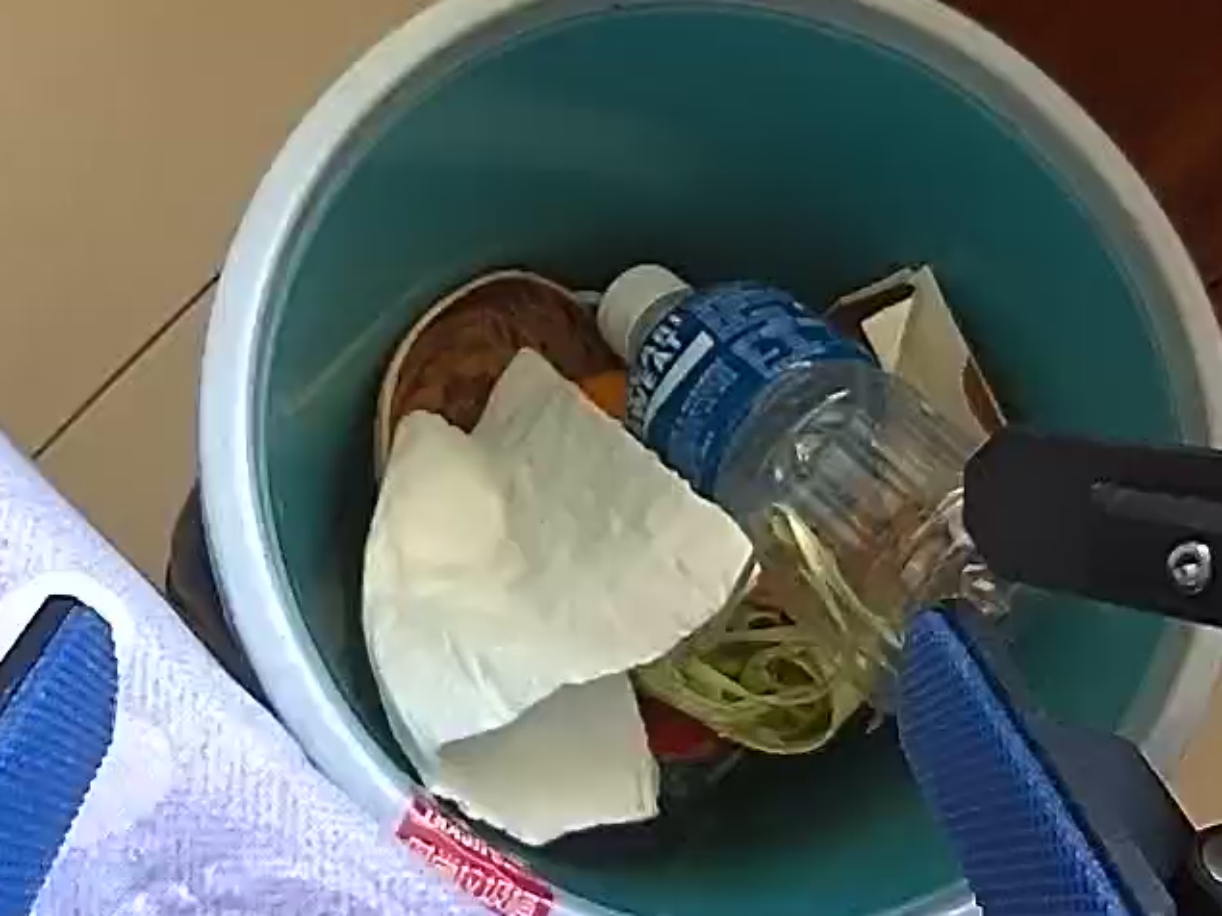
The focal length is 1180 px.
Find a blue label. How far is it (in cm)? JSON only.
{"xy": [709, 358], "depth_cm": 30.5}
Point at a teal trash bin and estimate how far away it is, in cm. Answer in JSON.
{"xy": [709, 106], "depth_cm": 31.3}
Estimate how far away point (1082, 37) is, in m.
0.481
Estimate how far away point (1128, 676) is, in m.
0.234
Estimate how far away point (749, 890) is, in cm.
23.7
